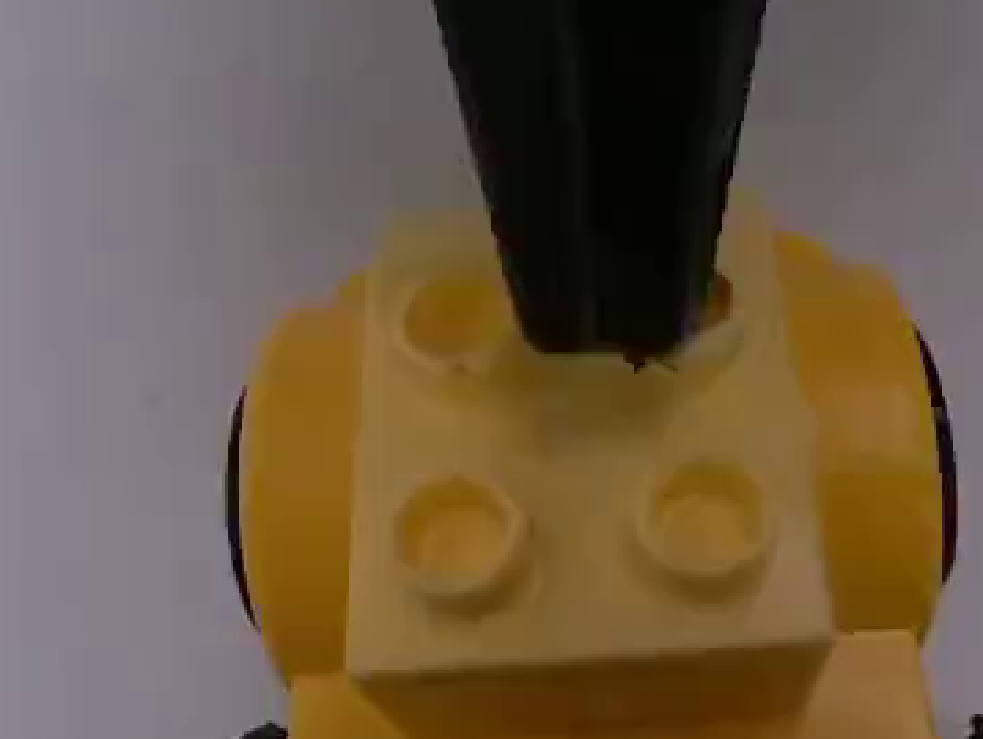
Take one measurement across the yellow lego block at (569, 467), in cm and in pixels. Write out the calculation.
Actual size ≈ 3.2 cm
Edges: (355, 477), (813, 456)
Size in the image = √((813 - 355)² + (477 - 456)²) = 458 px
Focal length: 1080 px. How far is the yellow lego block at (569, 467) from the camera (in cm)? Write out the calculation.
Distance from the camera = focal length · actual size / size in the image = 1080 · 3.2 / 458 = 7.5 cm
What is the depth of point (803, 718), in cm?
8.2
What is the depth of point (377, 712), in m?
0.083
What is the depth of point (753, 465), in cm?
7.4
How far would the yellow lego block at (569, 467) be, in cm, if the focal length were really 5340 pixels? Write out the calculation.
Distance from the camera = focal length · actual size / size in the image = 5340 · 3.2 / 458 = 37.3 cm
